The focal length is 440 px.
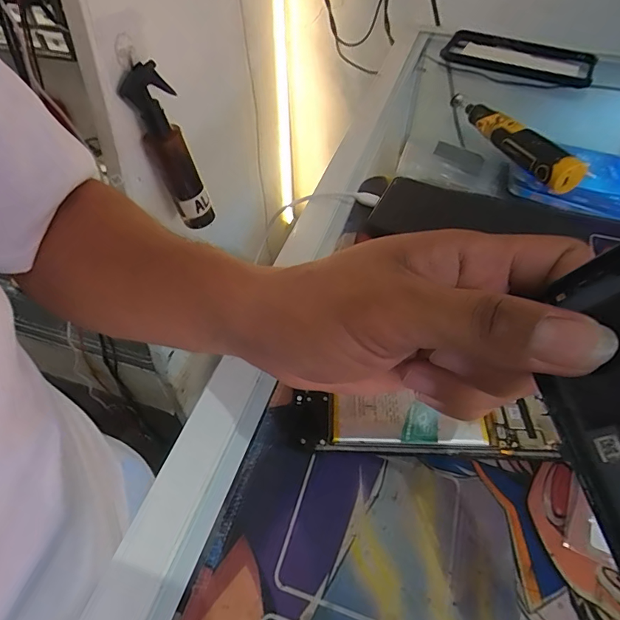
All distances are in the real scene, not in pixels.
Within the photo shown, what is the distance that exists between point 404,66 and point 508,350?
593mm

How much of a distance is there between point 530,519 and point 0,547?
9.51 inches

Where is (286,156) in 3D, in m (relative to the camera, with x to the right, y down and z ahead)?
(-0.043, -0.283, 0.812)

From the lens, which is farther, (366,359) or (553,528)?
(553,528)

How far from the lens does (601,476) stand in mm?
130

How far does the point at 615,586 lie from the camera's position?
19.8 cm

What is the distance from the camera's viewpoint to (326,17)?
23.28 inches

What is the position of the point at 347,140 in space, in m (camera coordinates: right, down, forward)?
(0.068, -0.308, 0.802)

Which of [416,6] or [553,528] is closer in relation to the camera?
[553,528]

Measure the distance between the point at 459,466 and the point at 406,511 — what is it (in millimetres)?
38

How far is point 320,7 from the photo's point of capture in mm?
585

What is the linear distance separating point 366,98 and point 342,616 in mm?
697

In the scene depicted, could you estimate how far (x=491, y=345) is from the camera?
13.7cm

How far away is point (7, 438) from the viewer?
187 mm

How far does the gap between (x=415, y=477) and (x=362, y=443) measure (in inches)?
1.27

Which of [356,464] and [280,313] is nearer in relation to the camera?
[280,313]

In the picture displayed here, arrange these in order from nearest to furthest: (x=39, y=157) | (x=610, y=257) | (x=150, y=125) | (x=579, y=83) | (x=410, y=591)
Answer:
(x=610, y=257) → (x=410, y=591) → (x=39, y=157) → (x=150, y=125) → (x=579, y=83)

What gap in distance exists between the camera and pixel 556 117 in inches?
25.67

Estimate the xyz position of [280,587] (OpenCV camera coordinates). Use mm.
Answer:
(-14, 126, 200)

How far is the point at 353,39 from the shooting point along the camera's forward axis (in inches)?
24.59

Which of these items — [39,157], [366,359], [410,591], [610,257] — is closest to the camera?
[610,257]

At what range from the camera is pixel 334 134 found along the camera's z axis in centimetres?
80.2

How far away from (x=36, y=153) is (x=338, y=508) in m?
0.261
